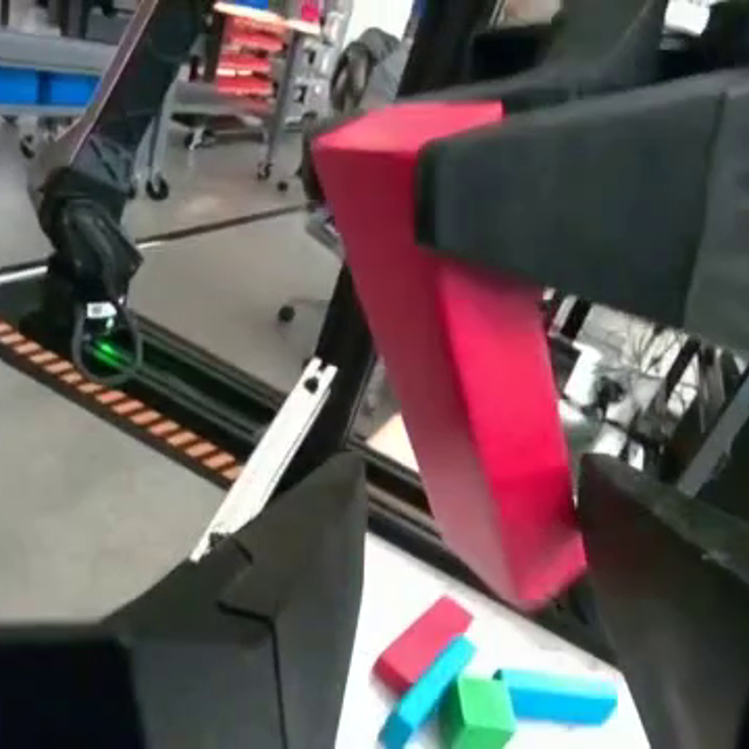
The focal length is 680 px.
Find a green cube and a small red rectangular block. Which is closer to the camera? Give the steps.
Green cube: pixel (477, 704), depth ≈ 35.6 cm
Small red rectangular block: pixel (440, 625), depth ≈ 41.1 cm
Comparison: 35.6 < 41.1
Answer: green cube
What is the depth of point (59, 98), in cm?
287.8
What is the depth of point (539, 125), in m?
0.076
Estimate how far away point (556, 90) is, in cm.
11.7
